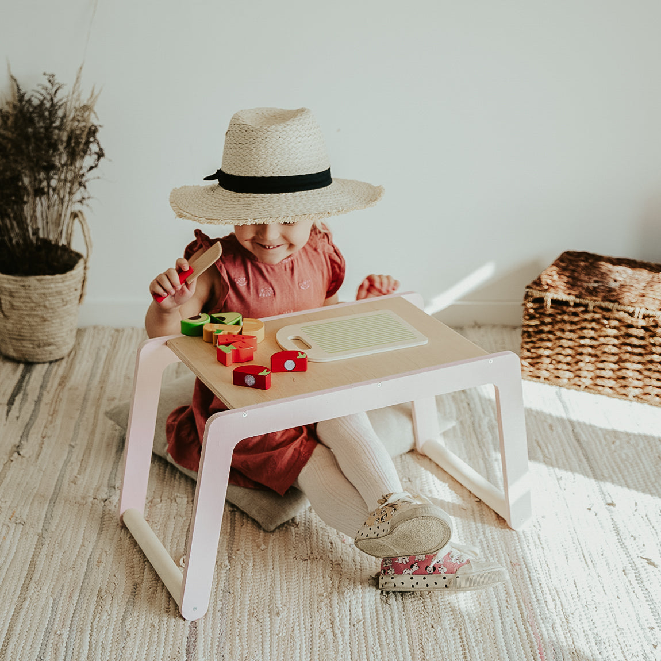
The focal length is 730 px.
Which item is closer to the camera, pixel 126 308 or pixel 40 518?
pixel 40 518

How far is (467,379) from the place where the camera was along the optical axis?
1.10 metres

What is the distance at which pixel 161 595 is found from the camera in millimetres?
1124

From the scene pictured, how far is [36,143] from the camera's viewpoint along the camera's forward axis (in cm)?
169

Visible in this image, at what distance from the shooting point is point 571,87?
1.88 m

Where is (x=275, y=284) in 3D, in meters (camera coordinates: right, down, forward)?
(-0.10, -0.08, 1.33)

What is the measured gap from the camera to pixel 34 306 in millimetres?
1793

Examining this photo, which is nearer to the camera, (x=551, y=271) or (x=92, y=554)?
(x=92, y=554)

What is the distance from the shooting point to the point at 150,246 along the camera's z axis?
1.97 meters

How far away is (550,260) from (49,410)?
137cm

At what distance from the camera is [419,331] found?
119cm

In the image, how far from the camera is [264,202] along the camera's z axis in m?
1.13

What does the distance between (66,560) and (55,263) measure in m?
0.87

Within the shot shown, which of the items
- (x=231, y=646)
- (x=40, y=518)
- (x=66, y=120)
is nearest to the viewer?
(x=231, y=646)

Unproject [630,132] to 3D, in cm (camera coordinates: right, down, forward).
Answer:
(79, -52, 193)

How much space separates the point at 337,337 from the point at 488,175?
99 centimetres

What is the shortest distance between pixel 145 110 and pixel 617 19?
1.19 m

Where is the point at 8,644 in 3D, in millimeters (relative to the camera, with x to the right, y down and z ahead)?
(-454, 443, 1034)

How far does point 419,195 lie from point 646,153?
0.61 meters

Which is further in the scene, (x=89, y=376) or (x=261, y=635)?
(x=89, y=376)

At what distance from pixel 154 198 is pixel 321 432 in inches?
37.2

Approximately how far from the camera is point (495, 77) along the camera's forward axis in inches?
73.2

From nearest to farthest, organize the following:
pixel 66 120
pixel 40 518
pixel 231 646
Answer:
pixel 231 646 → pixel 40 518 → pixel 66 120
